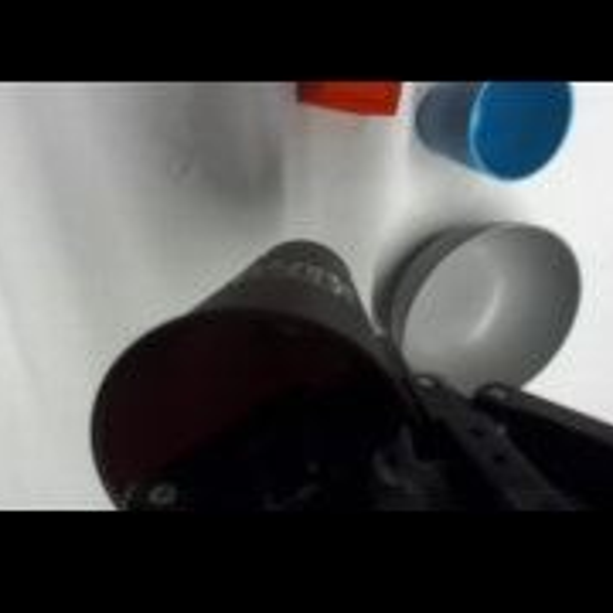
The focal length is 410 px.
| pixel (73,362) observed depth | 33.6 cm |
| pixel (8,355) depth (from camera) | 32.0 cm |
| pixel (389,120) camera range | 33.0 cm |
